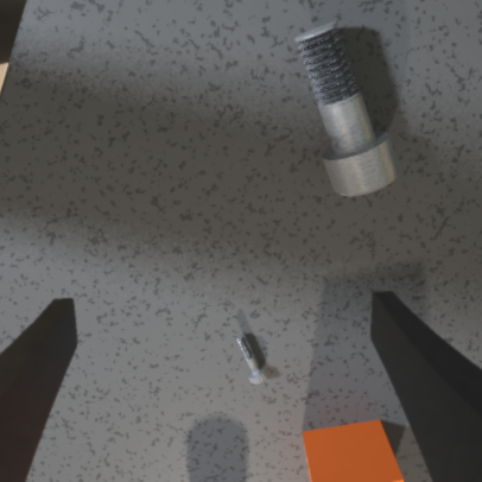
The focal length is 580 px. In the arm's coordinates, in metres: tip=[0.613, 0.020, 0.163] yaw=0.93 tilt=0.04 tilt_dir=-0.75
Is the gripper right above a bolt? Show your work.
Bolt: at (346, 118)
Going straight down, the gripper lands at: (221, 181)
Gap right in the image ~ 0.053 m
Gap up in the image ~ 0.034 m
Image right, in the arm's axes = (cos(yaw), sin(yaw)) = (cos(0.93), sin(0.93)) = (0.598, 0.802)
Image up, in the arm's axes = (-sin(yaw), cos(yaw)) = (-0.802, 0.598)
Move = gap right * image right + gap up * image up = 0.053 * (0.598, 0.802) + 0.034 * (-0.802, 0.598) = (0.004, 0.063) m
Target = tip + move = (0.613, 0.020) + (0.004, 0.063) = (0.617, 0.083) m
Distance to move = sqrt(0.004**2 + 0.063**2) = 0.063 m
Lined up (within 0.02 m)? 0.063 >= 0.02, so no
